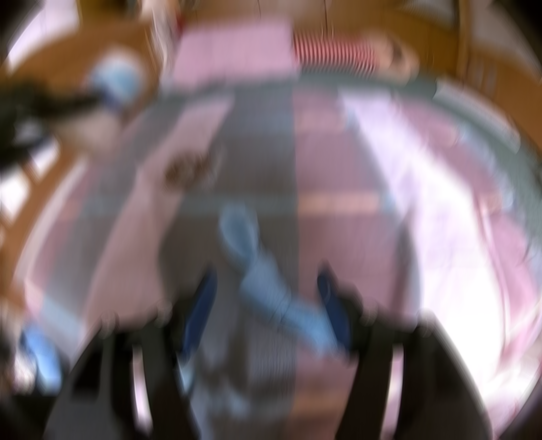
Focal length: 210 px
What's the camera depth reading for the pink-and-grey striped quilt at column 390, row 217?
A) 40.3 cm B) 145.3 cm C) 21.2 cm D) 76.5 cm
C
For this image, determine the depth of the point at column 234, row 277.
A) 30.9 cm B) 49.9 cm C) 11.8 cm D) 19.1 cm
D
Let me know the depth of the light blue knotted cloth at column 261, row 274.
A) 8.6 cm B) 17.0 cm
B
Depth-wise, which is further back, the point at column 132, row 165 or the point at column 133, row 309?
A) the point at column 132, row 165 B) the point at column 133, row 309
A
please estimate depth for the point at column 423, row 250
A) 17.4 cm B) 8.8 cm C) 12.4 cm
A
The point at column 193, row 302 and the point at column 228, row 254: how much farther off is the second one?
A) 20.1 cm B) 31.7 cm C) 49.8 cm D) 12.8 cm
D
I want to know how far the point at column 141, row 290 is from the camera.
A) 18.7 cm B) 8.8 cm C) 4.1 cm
A
